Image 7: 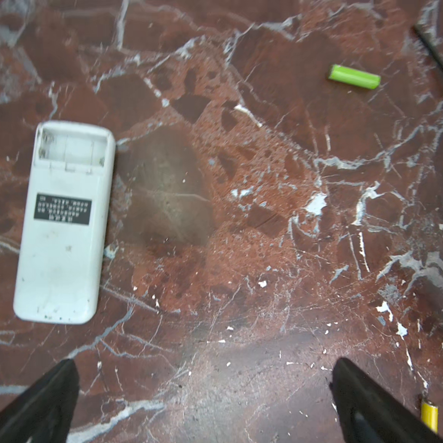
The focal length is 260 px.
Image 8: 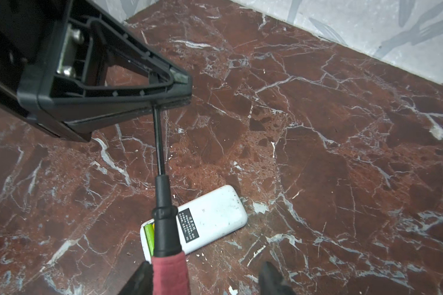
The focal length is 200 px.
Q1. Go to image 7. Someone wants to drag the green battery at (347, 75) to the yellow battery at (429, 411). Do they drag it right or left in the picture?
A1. Right

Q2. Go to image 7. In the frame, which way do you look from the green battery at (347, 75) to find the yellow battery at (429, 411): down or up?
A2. Down

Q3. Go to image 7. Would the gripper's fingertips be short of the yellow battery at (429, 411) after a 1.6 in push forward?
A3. Yes

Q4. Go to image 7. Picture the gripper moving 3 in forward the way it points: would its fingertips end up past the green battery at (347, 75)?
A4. No

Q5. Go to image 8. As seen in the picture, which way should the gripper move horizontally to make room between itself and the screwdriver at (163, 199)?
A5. Right

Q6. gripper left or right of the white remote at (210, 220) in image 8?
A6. Left

